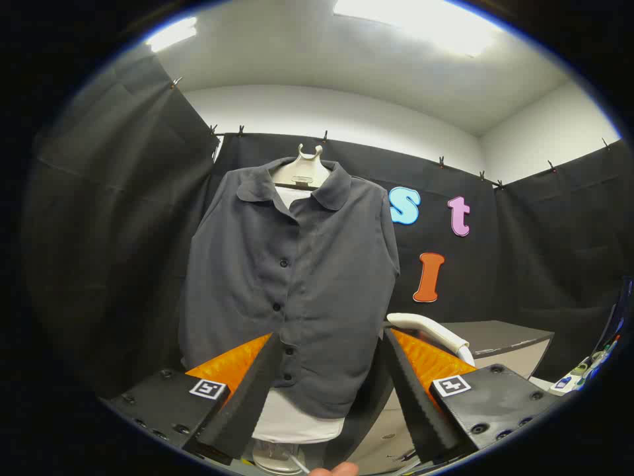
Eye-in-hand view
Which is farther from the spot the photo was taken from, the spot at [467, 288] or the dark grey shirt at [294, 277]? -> The spot at [467, 288]
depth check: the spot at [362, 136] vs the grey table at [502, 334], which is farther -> The spot at [362, 136]
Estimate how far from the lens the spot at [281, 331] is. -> 37.2 centimeters
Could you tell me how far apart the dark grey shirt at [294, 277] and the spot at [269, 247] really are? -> 8.5 centimeters
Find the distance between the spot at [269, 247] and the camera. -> 42.1 centimeters
